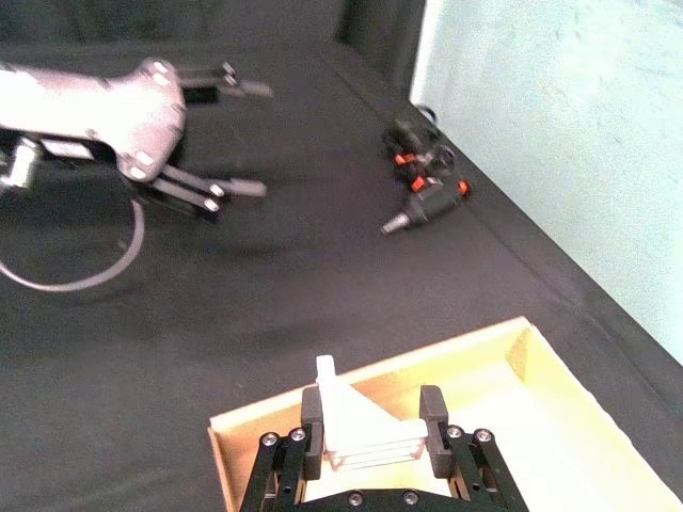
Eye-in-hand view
Input: Give a pixel on the box, and its distance along the optical axis in millimetres.
Output: <257, 421>, 211 millimetres
